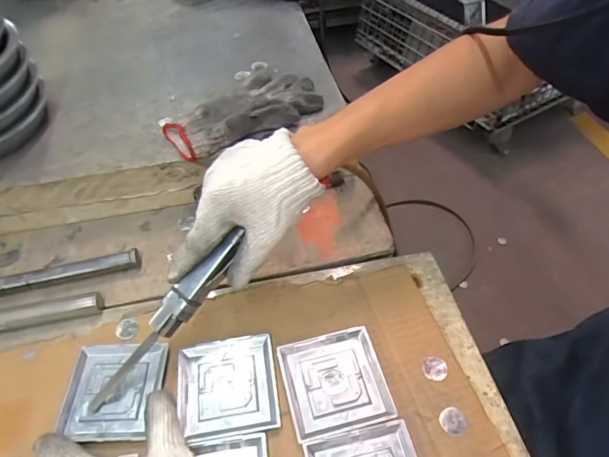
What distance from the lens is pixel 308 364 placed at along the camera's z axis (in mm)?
421

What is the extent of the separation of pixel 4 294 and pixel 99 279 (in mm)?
105

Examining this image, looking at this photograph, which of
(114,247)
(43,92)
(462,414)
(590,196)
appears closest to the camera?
(462,414)

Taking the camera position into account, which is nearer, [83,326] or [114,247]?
[83,326]

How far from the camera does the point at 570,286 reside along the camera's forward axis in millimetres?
1239

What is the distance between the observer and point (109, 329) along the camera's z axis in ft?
1.508

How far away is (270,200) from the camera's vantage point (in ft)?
1.246

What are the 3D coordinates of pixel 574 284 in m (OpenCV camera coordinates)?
(0.748, 0.155, 1.240)

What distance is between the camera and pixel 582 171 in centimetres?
149.7

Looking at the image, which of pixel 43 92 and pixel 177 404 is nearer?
pixel 177 404

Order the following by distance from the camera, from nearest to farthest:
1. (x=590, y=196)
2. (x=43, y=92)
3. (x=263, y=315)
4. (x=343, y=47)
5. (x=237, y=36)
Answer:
(x=263, y=315), (x=43, y=92), (x=237, y=36), (x=590, y=196), (x=343, y=47)

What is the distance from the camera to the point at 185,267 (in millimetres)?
403

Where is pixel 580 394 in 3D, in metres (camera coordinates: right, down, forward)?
(0.256, 0.154, 0.416)

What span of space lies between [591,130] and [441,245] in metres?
0.765

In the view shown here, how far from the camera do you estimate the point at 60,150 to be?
0.548 meters

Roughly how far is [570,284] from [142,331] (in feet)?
3.937

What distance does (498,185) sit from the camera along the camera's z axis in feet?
4.922

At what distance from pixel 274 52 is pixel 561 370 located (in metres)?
0.554

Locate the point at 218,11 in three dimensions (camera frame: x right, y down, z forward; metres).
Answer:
(-0.155, -0.389, 0.791)

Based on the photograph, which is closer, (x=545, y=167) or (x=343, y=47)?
(x=545, y=167)

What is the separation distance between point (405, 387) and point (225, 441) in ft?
0.550

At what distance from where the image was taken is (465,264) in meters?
1.340

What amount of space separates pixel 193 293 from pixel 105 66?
1.602 feet
